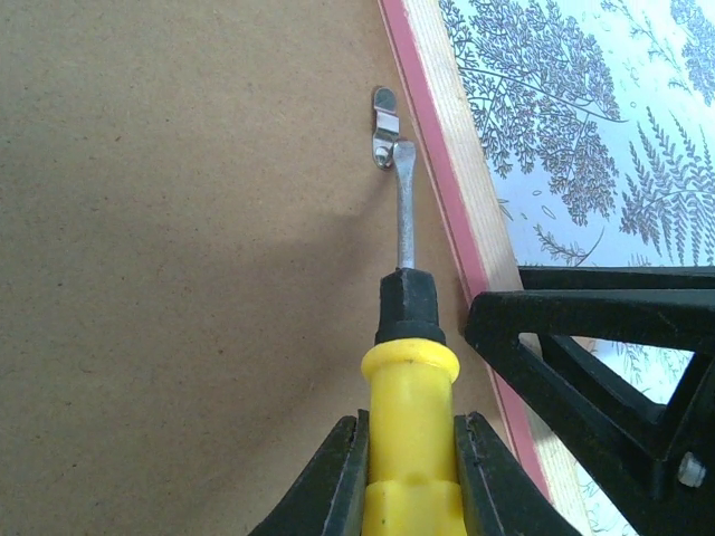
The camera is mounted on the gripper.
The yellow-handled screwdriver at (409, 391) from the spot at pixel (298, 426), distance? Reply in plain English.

The actual distance between the yellow-handled screwdriver at (409, 391) and the spot at pixel (298, 426) is close to 3.7 cm.

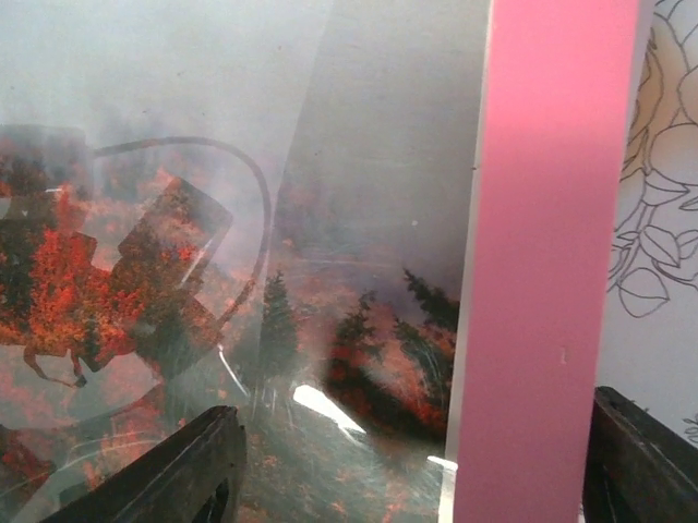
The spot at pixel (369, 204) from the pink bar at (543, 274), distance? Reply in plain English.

The actual distance between the spot at pixel (369, 204) and the pink bar at (543, 274) is close to 4.1 cm.

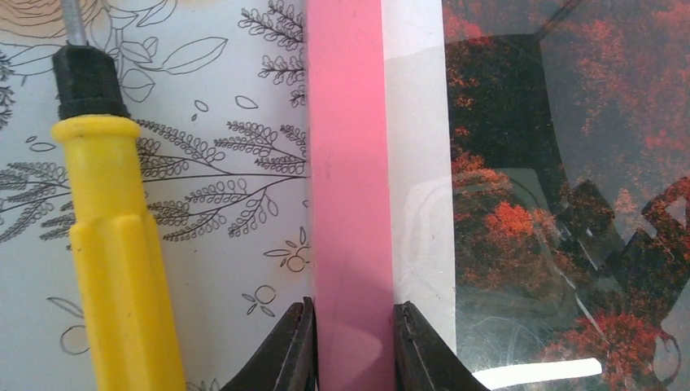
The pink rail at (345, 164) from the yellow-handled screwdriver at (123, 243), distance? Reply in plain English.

The actual distance between the pink rail at (345, 164) and the yellow-handled screwdriver at (123, 243) is close to 5.8 cm.

